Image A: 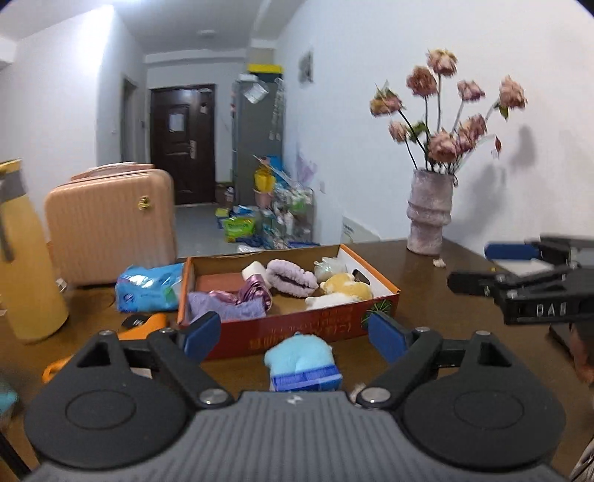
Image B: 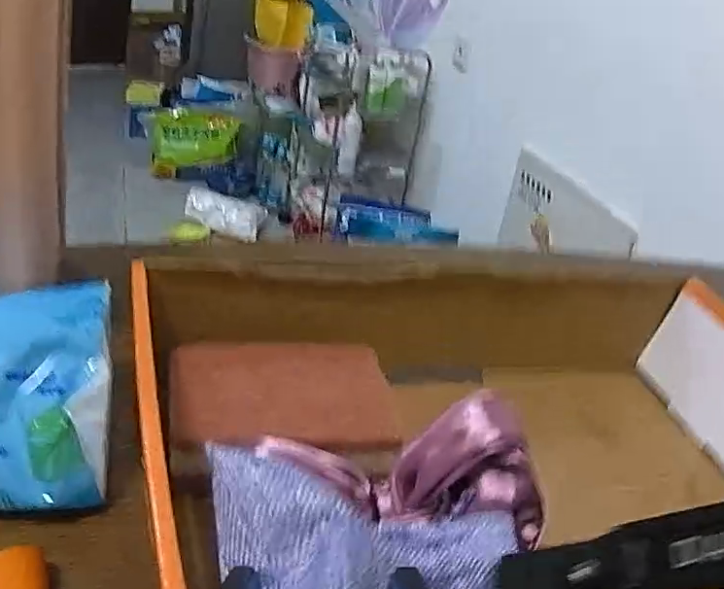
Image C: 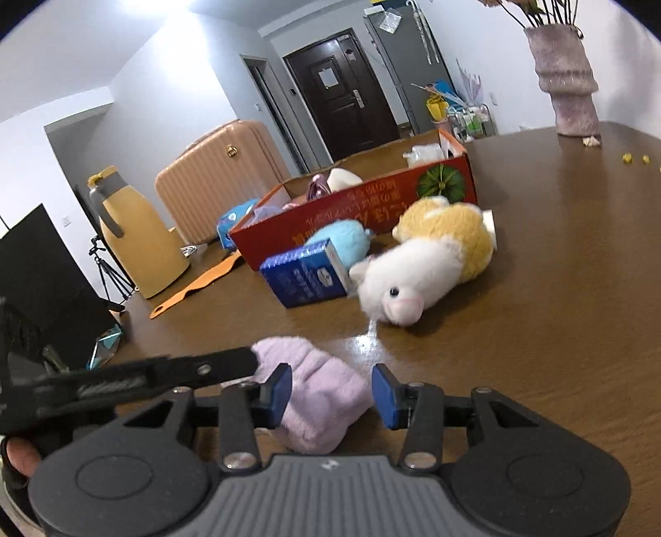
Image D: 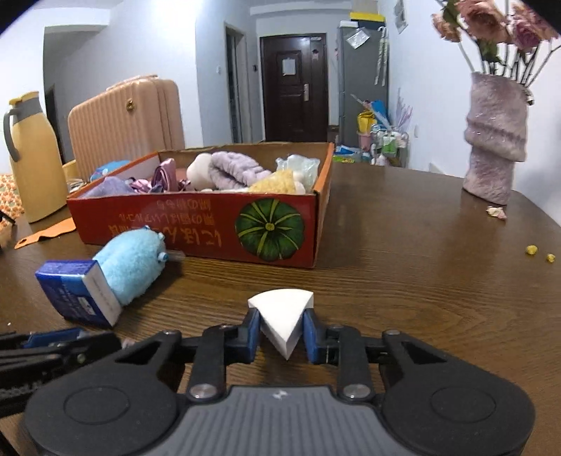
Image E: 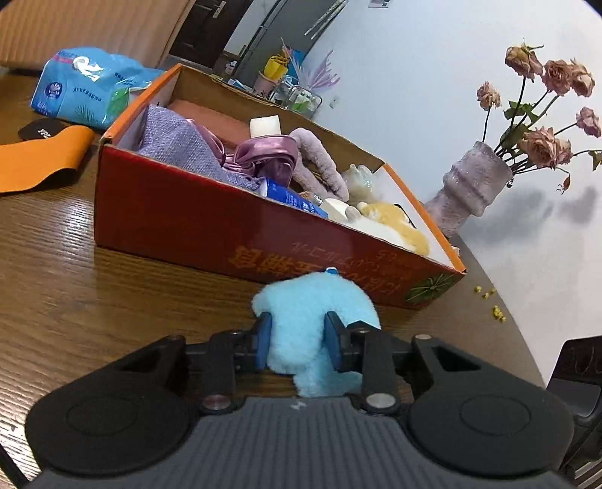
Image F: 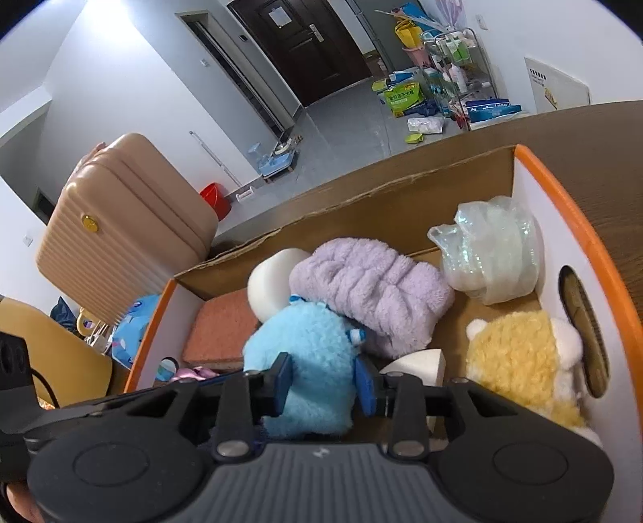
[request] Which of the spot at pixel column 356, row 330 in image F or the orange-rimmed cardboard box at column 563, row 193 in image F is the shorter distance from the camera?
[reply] orange-rimmed cardboard box at column 563, row 193 in image F
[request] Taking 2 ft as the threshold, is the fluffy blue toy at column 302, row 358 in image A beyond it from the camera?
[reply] no
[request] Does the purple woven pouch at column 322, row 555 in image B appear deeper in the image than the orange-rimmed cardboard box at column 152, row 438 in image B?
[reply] no
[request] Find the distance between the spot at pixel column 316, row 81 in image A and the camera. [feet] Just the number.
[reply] 6
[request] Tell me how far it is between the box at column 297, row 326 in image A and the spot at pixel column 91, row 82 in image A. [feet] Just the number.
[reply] 10
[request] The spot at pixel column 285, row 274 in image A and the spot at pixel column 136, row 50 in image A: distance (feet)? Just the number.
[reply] 14
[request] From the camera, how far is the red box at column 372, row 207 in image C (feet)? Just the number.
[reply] 1
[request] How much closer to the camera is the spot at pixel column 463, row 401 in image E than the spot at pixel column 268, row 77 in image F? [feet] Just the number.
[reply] 10
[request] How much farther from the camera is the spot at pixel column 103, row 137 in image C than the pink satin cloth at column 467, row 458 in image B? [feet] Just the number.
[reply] 8
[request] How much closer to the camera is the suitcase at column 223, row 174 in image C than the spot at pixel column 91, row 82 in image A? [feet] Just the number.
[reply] 4
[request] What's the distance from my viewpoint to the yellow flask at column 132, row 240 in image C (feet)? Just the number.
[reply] 2
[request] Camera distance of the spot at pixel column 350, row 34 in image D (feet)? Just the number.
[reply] 6
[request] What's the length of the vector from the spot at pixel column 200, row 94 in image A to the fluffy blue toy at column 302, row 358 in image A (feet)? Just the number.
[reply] 16
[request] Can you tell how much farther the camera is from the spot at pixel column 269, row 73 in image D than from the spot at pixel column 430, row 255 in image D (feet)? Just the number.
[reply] 12
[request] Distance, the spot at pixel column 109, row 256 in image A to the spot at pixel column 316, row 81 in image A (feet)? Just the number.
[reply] 7
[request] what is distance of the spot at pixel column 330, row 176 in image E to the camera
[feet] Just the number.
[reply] 1
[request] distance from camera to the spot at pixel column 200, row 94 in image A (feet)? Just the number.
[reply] 13
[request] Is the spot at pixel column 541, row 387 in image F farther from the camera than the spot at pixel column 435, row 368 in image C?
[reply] no
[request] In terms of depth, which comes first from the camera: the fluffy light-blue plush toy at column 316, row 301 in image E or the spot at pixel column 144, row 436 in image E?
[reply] spot at pixel column 144, row 436 in image E
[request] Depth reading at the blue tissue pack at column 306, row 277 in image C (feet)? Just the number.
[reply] 1
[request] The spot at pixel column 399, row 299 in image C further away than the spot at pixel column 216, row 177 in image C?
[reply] no
